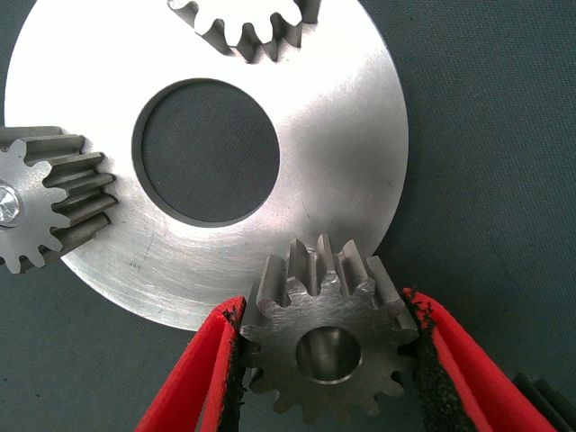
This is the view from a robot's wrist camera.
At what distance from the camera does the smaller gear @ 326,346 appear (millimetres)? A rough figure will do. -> 84 mm
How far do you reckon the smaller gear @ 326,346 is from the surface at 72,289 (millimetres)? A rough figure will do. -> 111 mm
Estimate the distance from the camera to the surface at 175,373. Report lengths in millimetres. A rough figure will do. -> 68 mm
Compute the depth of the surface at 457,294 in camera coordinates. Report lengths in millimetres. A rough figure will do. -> 140 mm
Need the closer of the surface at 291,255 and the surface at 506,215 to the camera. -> The surface at 291,255
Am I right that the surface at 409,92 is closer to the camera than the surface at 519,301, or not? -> Yes
